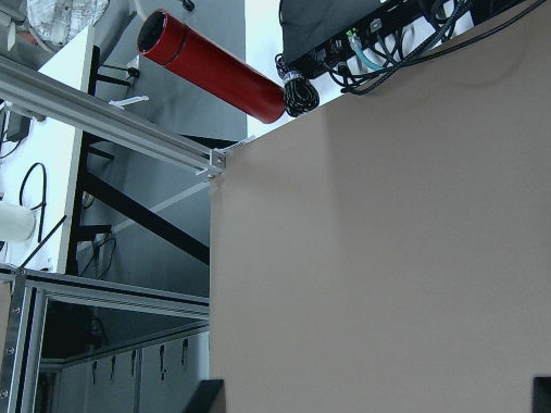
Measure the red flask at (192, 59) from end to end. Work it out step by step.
True size ≈ 24.2 cm
Edge pixels: (142, 26), (280, 117)
Size in pixels = √((280 - 142)² + (117 - 26)²) = 165 px
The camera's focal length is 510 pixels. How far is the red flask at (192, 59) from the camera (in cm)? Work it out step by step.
Depth = focal length · true size / size in pixels = 510 · 24.2 / 165 = 74.8 cm
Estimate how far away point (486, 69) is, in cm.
55.2
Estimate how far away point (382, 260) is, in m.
0.592
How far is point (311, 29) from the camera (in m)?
0.715
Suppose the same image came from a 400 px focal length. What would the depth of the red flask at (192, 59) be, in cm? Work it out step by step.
Depth = focal length · true size / size in pixels = 400 · 24.2 / 165 = 58.7 cm
